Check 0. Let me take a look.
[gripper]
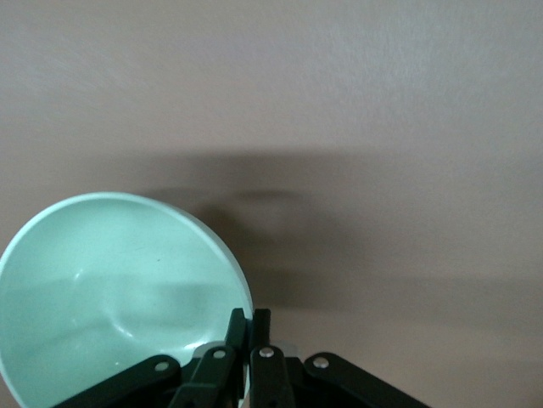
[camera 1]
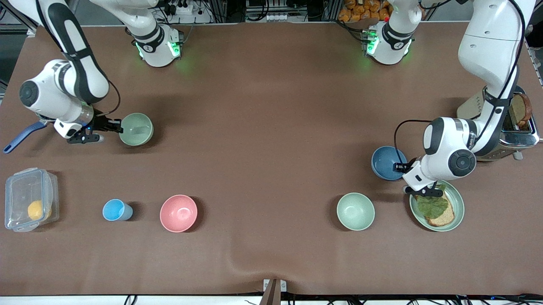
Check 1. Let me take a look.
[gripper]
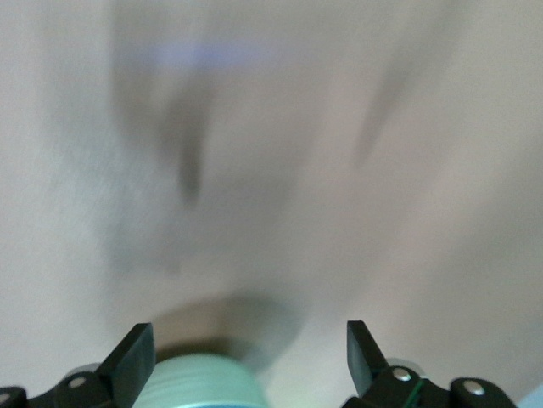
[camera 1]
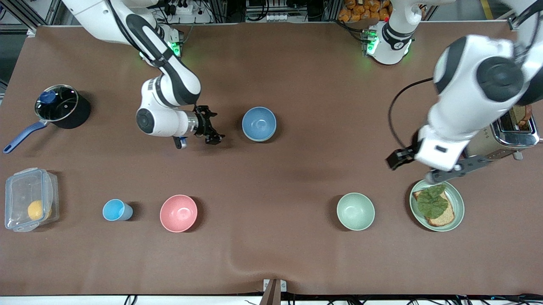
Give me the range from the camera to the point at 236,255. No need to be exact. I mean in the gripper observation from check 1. Around 220 mm.
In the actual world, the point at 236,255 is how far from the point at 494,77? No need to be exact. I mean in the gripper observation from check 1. Around 189 mm.
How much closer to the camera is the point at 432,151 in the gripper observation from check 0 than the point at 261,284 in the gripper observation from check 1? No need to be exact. 54 mm.
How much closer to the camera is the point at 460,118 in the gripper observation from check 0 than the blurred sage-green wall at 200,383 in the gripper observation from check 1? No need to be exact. 51 mm.
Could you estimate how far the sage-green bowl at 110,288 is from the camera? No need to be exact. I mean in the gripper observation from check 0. Around 189 mm.
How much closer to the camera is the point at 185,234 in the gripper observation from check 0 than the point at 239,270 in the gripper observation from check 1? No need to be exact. 48 mm.
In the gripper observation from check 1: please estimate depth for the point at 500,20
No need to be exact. Around 169 mm.
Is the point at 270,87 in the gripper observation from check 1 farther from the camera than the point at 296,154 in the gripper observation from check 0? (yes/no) No.
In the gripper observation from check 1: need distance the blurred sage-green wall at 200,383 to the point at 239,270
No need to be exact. Around 87 mm.
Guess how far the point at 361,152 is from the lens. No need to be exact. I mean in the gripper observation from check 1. Around 196 mm.
